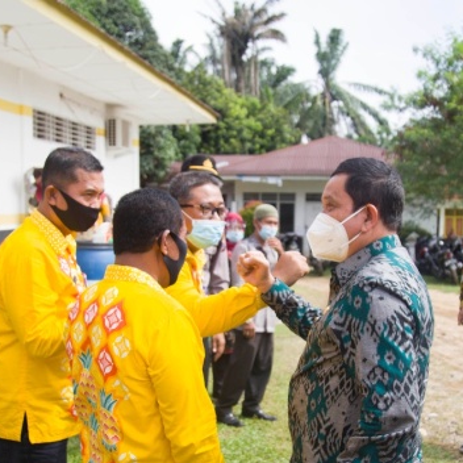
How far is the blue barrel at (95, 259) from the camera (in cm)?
520.3
